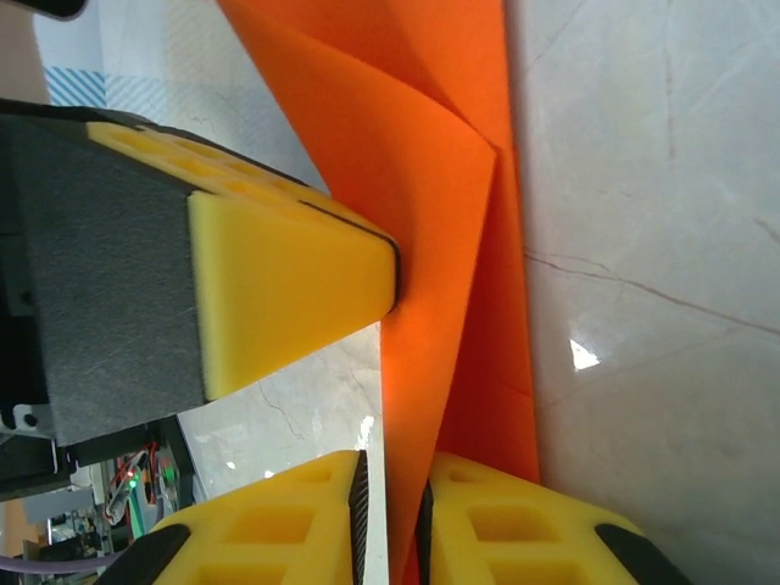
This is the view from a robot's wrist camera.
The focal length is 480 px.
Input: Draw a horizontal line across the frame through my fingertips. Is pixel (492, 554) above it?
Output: no
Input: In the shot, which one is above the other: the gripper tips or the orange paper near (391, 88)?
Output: the orange paper near (391, 88)
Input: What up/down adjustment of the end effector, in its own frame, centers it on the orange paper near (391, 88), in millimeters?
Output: 68 millimeters up
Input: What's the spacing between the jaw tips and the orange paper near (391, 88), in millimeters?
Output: around 73 millimeters
